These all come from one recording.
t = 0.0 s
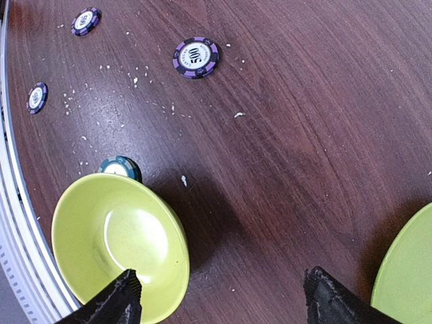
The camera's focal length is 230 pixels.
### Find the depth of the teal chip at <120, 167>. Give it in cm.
18.4 cm

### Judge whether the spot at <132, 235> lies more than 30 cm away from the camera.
no

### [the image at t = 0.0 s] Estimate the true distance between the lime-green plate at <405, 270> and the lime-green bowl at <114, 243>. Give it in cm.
26.7 cm

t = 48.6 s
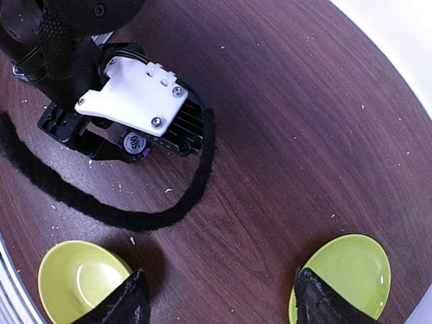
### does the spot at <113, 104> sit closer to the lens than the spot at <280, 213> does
yes

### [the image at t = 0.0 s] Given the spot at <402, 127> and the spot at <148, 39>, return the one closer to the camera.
the spot at <402, 127>

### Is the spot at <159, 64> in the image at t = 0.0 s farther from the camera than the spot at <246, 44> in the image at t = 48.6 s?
no

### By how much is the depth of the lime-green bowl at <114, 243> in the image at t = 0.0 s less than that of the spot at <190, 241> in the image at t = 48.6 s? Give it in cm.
5.7 cm

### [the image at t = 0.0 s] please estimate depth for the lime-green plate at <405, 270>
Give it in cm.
14.8 cm

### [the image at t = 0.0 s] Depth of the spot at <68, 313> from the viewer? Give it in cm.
18.6 cm

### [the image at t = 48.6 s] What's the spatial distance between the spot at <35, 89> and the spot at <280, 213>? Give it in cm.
38.6 cm

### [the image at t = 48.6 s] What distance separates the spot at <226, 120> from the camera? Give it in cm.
26.7 cm

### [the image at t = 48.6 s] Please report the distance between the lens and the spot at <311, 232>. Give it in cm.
24.3 cm

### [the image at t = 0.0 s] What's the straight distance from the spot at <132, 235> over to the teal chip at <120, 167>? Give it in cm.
5.9 cm

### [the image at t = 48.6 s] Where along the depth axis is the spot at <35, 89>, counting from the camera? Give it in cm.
25.9 cm

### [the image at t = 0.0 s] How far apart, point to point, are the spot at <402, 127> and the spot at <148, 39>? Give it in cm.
25.8 cm

